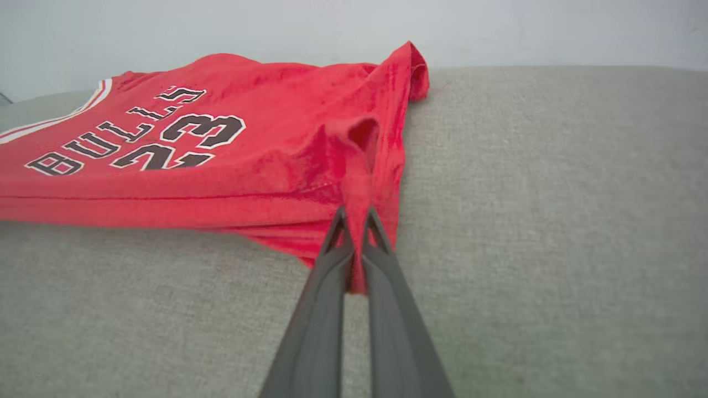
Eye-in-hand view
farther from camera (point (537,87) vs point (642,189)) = Point (537,87)
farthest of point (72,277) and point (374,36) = Point (374,36)
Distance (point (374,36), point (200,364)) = 43.0cm
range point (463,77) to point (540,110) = 8.1cm
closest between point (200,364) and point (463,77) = Point (200,364)
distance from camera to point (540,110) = 21.8cm
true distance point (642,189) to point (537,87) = 12.6cm
